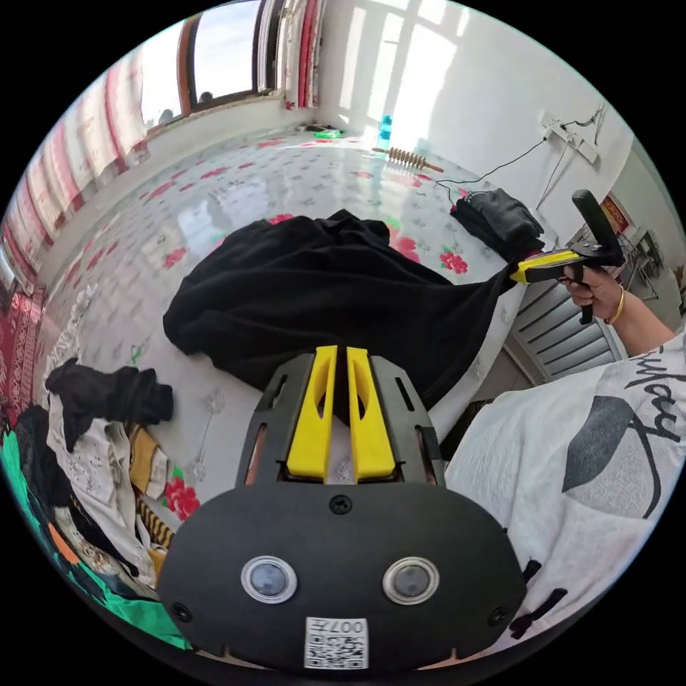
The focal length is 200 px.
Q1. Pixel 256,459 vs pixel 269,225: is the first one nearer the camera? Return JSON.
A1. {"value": true}

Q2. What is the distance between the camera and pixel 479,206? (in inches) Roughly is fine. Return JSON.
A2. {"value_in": 18}

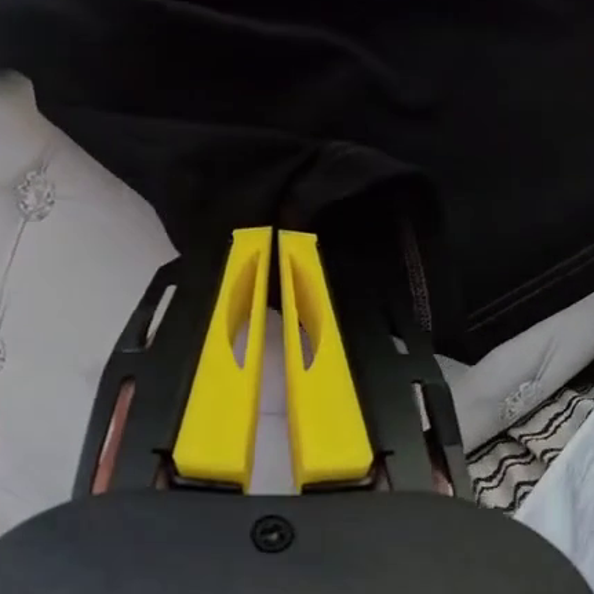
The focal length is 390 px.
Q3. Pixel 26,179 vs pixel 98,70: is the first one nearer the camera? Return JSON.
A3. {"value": false}

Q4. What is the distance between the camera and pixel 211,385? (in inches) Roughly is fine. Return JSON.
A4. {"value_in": 3}

